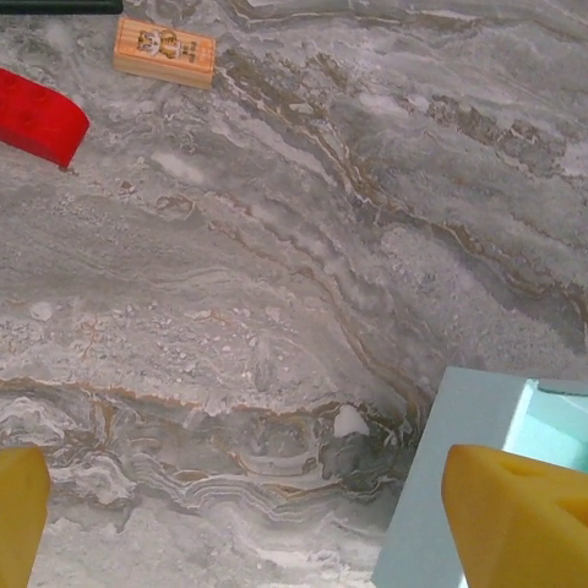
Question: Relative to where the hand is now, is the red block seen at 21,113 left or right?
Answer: left

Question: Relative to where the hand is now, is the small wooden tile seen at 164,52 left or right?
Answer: left

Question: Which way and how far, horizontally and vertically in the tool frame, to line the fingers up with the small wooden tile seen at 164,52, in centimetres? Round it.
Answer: 5 left, 8 up

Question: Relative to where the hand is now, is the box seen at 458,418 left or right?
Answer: right

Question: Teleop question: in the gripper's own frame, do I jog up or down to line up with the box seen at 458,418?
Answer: down

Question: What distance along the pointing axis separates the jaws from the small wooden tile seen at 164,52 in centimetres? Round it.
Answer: 26

